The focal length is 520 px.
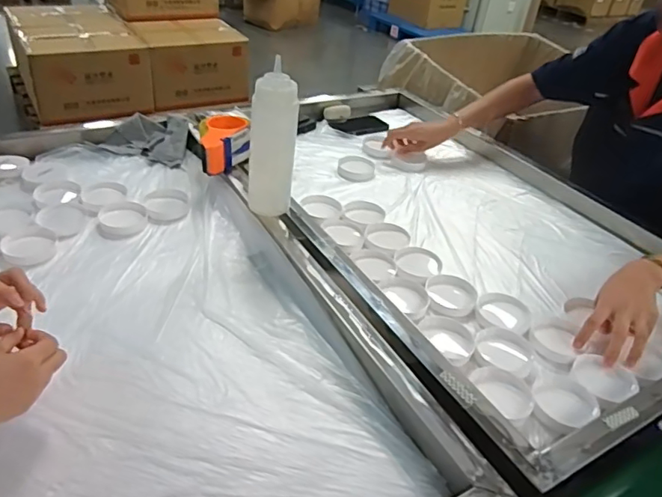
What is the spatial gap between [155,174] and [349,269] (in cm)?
47.3

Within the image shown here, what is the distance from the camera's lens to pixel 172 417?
579 millimetres

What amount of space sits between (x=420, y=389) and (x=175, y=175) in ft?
2.15

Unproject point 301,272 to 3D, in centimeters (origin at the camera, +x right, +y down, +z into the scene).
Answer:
(-4.4, 3.6, 76.9)

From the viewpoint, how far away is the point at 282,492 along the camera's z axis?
523mm

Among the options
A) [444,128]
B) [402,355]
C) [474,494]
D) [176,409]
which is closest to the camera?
[474,494]

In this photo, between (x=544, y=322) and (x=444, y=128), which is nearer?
(x=544, y=322)

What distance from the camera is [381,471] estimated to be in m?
0.55

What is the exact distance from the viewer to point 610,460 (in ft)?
1.84

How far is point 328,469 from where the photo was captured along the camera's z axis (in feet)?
1.80

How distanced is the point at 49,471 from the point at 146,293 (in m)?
0.27

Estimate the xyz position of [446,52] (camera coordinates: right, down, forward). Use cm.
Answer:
(39.5, -67.1, 178.6)

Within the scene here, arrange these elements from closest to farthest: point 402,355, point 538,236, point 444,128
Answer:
point 402,355 < point 538,236 < point 444,128

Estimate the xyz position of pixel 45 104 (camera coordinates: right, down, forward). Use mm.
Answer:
(-1361, -686, 2416)

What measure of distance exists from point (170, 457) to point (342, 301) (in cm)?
29.2

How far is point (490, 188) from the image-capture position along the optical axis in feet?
3.63

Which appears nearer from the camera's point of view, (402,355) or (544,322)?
(402,355)

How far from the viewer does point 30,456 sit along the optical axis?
52.5cm

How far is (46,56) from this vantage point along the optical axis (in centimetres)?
228.4

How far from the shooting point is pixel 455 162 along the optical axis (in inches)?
48.27

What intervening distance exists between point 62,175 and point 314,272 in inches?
21.76

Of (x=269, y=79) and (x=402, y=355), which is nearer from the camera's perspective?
(x=402, y=355)

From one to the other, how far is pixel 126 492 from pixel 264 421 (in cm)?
15.7
